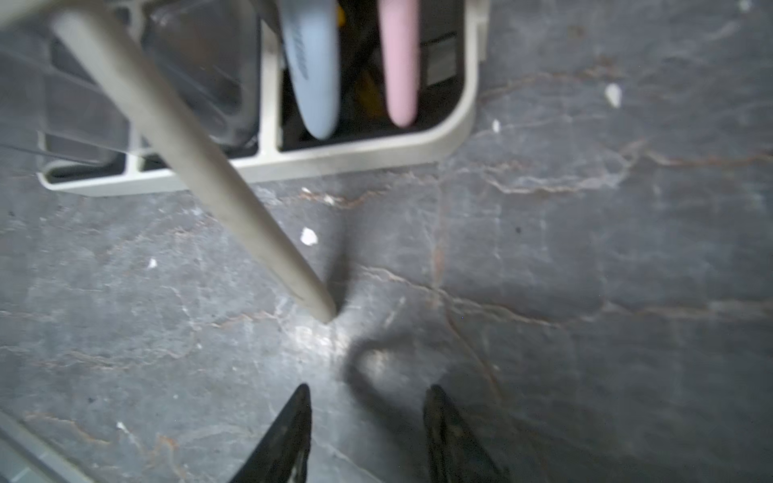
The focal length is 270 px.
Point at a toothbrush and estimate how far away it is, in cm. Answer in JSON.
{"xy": [307, 17], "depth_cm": 6.6}
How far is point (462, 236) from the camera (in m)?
0.094
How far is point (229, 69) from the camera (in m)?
0.099
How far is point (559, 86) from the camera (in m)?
0.085
